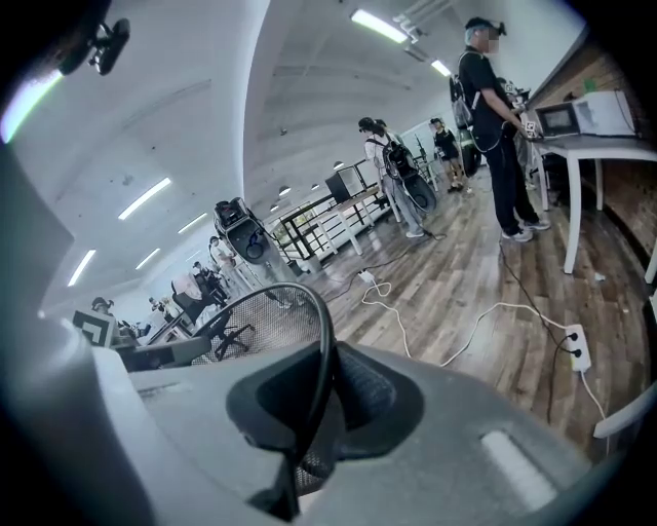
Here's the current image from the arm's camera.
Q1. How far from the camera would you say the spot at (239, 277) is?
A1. 331.9 centimetres

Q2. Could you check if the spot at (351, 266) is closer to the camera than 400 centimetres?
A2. yes

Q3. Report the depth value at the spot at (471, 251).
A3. 108.9 centimetres

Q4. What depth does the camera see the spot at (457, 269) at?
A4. 103.8 centimetres

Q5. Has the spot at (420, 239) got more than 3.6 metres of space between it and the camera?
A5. no

